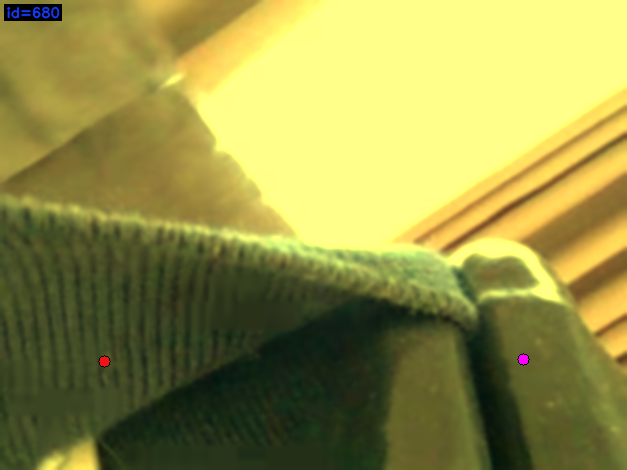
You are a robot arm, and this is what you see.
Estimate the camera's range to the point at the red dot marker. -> Around 77mm
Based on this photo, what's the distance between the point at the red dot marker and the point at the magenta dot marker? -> Around 43mm
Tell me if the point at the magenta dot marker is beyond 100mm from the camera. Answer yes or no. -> No
